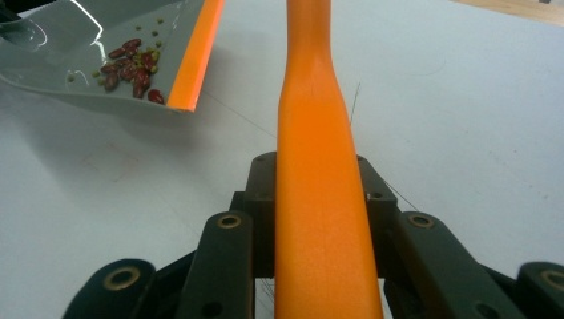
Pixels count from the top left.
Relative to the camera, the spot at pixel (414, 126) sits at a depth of 22 cm.
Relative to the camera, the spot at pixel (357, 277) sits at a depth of 6 cm.
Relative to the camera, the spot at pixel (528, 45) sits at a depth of 28 cm.
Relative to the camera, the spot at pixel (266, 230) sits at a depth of 8 cm.
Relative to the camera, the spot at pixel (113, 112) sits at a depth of 27 cm.
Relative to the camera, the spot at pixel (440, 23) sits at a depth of 32 cm.
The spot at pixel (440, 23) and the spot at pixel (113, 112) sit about 35 cm from each other.
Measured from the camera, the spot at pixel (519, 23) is 30 cm away.
